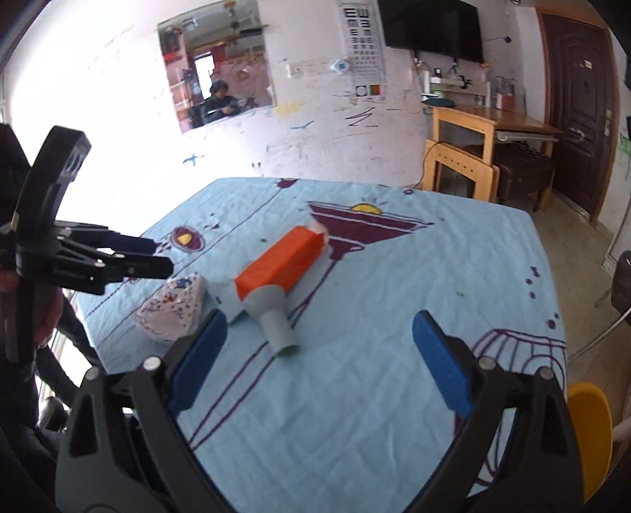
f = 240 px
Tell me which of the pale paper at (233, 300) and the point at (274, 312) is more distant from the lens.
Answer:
The pale paper.
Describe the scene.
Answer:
A table covered with a patterned light blue cloth fills the middle of a room, with an orange and grey object and a crumpled patterned cloth on it. Black gripper parts with blue pads reach in from the edges. Behind are a marked white wall with a mirror and a screen, a wooden desk and chair, and a door.
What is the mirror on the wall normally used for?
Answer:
It is used for looking at one's reflection.
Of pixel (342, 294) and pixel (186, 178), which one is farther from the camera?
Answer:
Pixel (186, 178).
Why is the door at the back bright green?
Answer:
The door isn't green; it is dark brown.
